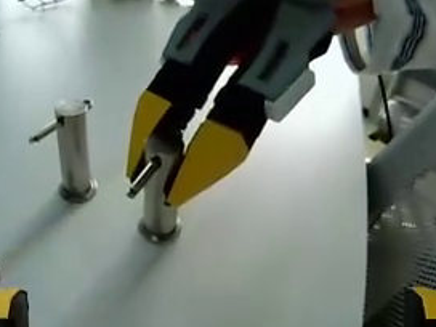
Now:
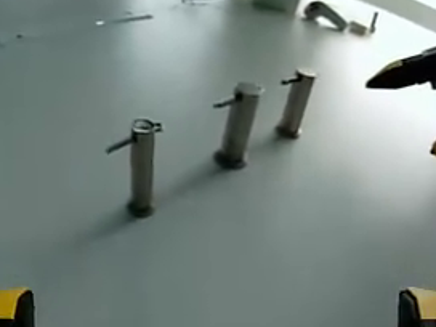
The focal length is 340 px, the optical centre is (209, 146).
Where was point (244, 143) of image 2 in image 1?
[84, 169]
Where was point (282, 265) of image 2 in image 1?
[156, 308]
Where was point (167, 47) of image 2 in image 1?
[11, 65]
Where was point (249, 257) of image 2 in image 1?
[115, 307]
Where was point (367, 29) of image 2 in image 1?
hidden
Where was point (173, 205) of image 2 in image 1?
[21, 263]
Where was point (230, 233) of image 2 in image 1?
[88, 283]
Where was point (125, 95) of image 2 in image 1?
out of view
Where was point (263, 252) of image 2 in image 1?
[130, 297]
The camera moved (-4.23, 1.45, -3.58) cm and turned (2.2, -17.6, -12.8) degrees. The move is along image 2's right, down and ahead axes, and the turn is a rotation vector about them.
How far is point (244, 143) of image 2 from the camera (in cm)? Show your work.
In image 1: (84, 169)
Lens distortion: too large to triangulate
Depth: about 25.9 cm
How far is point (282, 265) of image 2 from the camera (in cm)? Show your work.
In image 1: (156, 308)
Lens distortion: too large to triangulate
Depth: about 19.8 cm
